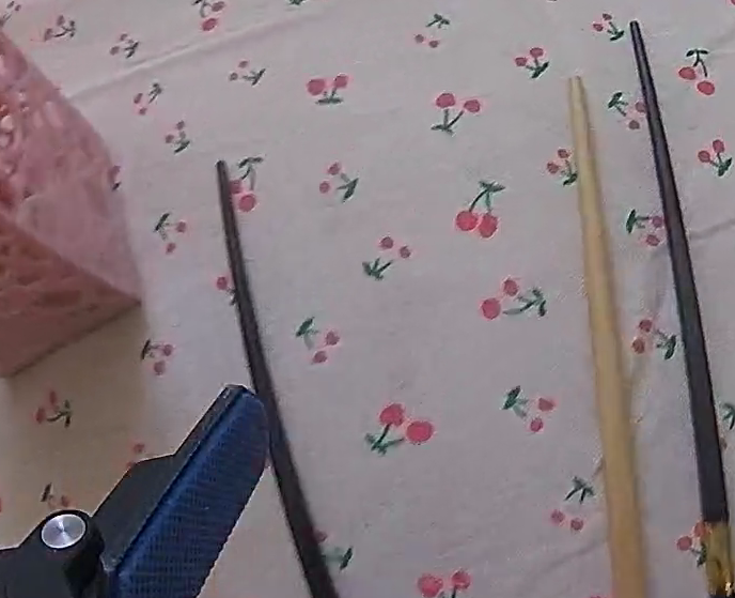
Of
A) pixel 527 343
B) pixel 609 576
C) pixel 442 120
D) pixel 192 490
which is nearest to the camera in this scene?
pixel 192 490

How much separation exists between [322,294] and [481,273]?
0.046 m

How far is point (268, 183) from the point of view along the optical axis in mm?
205

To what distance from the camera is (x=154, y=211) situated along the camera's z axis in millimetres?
213

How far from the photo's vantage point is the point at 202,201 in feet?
0.687

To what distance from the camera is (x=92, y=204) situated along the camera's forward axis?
195 mm

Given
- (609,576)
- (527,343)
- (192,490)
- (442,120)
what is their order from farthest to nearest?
(442,120) > (527,343) > (609,576) > (192,490)

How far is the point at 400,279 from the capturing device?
18.7cm

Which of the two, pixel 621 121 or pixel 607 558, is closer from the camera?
pixel 607 558

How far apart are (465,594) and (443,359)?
64 mm

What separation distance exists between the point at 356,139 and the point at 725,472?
5.76 inches

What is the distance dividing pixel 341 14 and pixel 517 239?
10.4 cm

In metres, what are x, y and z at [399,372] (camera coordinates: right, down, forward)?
(0.008, 0.020, 0.180)

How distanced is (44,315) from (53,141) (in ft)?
0.166

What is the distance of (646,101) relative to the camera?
0.601 feet

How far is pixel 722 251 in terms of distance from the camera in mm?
169

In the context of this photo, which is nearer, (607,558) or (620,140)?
(607,558)

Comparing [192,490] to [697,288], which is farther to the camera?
[697,288]

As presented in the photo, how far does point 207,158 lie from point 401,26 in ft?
0.260

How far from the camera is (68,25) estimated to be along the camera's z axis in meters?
0.244

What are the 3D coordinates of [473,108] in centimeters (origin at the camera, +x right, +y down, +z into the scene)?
(3.2, -5.9, 19.8)

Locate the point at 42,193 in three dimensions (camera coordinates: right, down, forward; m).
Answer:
(-0.090, -0.025, 0.163)

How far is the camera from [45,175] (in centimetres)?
16.9
